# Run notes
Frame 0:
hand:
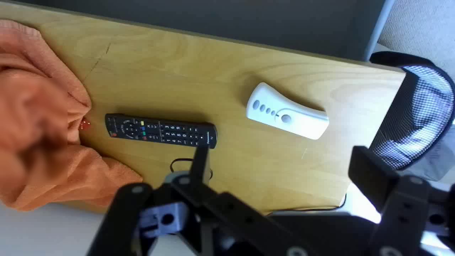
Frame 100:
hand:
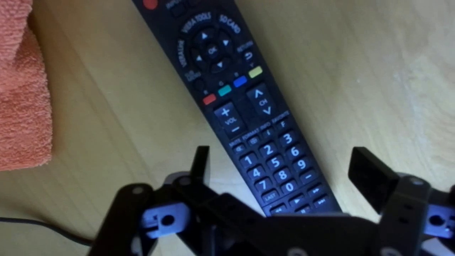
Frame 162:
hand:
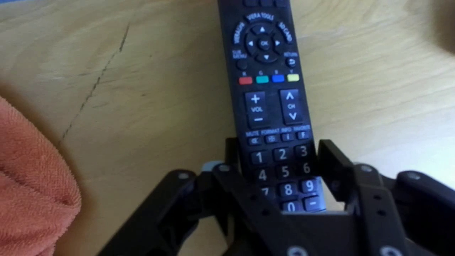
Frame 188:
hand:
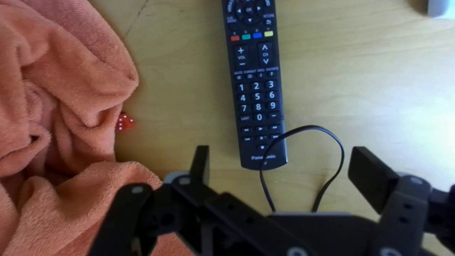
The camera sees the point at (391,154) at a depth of 29.1 centimetres.
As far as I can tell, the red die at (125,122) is 29.4 centimetres from the camera.
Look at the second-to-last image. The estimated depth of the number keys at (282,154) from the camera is 15.3 centimetres.
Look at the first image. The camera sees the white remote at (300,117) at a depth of 40.5 centimetres.
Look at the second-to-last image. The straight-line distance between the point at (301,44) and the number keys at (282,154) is 9.2 centimetres.
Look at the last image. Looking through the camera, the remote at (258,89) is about 25.7 centimetres away.
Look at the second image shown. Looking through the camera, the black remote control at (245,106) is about 16.2 centimetres away.
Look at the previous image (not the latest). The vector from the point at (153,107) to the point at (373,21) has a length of 17.7 centimetres.
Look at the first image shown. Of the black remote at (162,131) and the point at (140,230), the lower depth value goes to the point at (140,230).
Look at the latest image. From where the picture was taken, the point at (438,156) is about 28.8 centimetres away.
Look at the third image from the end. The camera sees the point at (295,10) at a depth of 17.3 centimetres.
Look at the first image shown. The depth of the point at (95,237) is 8.3 centimetres.
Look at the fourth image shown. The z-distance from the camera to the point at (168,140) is 30.6 centimetres.
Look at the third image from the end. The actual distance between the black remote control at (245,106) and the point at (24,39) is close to 13.3 centimetres.
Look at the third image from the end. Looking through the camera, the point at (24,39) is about 15.0 centimetres away.
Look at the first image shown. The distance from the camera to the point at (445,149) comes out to 90.4 centimetres.
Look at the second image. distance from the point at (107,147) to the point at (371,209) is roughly 21.5 centimetres
